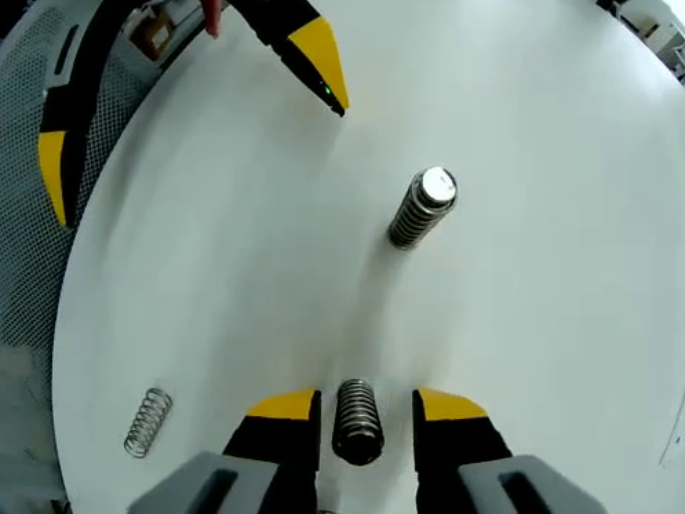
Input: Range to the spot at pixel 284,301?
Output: 0.135m.
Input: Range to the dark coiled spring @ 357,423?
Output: 0.082m.
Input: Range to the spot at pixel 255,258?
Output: 0.139m.
